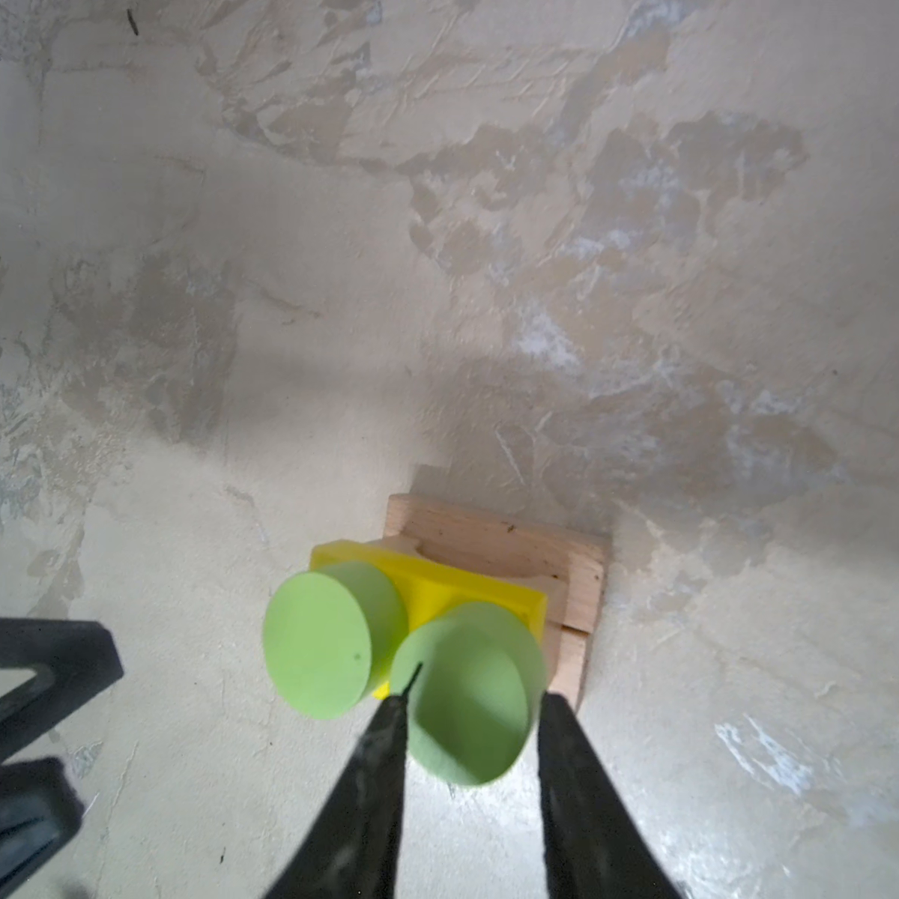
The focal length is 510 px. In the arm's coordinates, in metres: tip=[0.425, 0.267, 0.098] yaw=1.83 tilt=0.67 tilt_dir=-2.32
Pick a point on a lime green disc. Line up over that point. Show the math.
Lime green disc: pixel (334, 625)
Where the gripper would land: (475, 724)
Offset right in the picture ≈ -0.032 m
Offset up in the picture ≈ 0.015 m
Picture right, in the arm's axes = (cos(yaw), sin(yaw)) = (cos(1.83), sin(1.83)) = (-0.256, 0.967)
Picture up, in the arm's axes = (-sin(yaw), cos(yaw)) = (-0.967, -0.256)
Move = offset right × picture right + offset up × picture up = -0.032 × (-0.256, 0.967) + 0.015 × (-0.967, -0.256) = (-0.006, -0.035) m
Goal = tip + move = (0.425, 0.267) + (-0.006, -0.035) = (0.419, 0.232) m
Length of the move = √((-0.006)² + (-0.035)²) = 0.036 m
Lined up before the move (within 0.02 m)? 0.036 ≥ 0.02, so no
